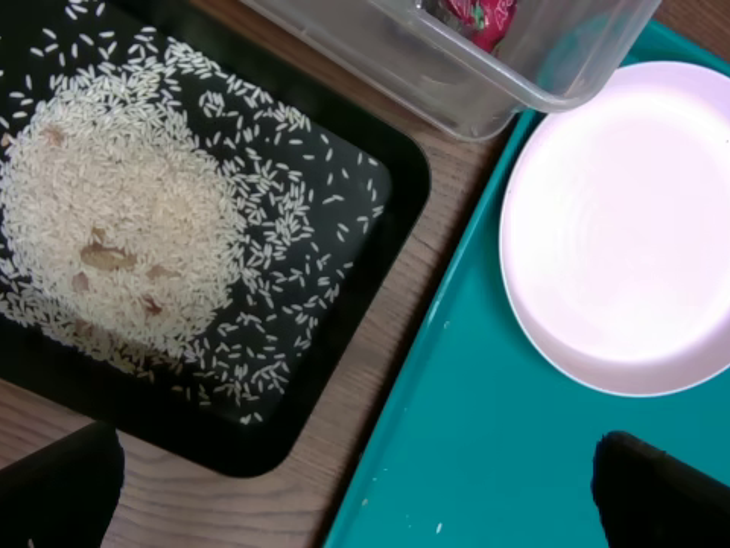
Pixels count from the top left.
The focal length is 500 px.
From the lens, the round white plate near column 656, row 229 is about 295 millimetres away.
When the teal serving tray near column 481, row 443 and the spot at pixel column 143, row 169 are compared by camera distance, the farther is the teal serving tray near column 481, row 443.
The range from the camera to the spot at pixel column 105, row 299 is 257 millimetres.
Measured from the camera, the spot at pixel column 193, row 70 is 251 millimetres away.
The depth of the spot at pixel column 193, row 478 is 280 millimetres.
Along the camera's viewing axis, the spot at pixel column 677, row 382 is 292 millimetres out.
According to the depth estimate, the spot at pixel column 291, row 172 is 264 millimetres from the camera.
